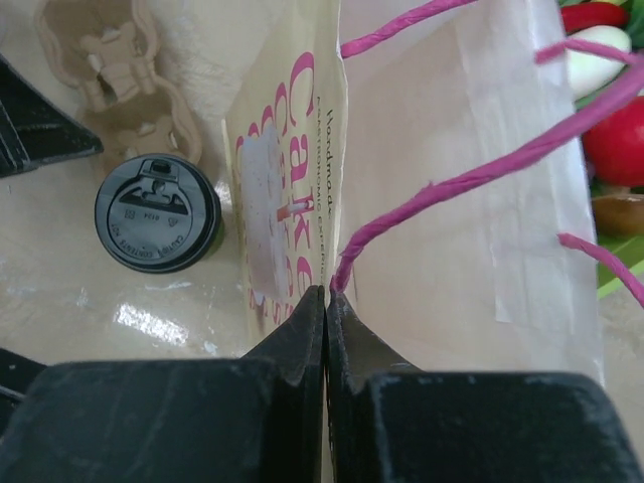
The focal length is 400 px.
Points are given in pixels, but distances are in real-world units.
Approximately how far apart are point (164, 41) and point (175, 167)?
21.5 centimetres

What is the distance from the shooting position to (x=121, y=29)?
40.7cm

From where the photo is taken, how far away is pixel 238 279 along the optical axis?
15.63 inches

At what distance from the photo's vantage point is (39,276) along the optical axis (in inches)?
15.12

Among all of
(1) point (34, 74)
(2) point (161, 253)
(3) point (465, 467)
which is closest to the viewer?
(3) point (465, 467)

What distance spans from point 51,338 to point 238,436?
17.47 inches

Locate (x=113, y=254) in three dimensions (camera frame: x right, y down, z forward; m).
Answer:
(-0.156, 0.005, 0.282)

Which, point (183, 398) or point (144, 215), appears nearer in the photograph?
point (183, 398)

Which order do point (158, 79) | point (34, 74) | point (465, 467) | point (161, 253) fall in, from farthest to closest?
point (34, 74) → point (158, 79) → point (161, 253) → point (465, 467)

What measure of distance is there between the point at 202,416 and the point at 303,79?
153 mm

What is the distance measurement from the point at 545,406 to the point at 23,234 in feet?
1.569

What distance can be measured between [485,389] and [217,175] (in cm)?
40.3

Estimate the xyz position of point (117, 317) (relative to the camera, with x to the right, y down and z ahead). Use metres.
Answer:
(-0.209, 0.069, 0.386)

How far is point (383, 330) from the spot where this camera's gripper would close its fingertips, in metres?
0.251

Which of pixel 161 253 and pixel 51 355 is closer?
pixel 161 253

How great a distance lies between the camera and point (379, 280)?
38.5 cm

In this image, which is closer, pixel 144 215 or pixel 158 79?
pixel 144 215

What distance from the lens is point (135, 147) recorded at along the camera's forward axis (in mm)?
399

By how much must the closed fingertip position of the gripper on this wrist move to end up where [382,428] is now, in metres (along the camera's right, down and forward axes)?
(0.006, -0.003, -0.118)

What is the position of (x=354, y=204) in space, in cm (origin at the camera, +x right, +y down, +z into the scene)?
(2.5, -4.3, 39.9)

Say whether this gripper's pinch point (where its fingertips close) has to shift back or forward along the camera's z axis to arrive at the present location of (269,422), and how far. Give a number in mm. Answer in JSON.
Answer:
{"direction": "back", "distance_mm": 111}

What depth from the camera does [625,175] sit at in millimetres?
341

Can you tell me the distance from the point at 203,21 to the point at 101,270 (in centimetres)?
28.0

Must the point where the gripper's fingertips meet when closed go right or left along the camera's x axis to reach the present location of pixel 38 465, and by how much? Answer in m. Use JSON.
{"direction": "left", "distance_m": 0.020}

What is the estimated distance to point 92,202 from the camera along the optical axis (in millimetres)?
393

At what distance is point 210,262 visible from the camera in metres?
0.397

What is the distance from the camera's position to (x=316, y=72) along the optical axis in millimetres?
149
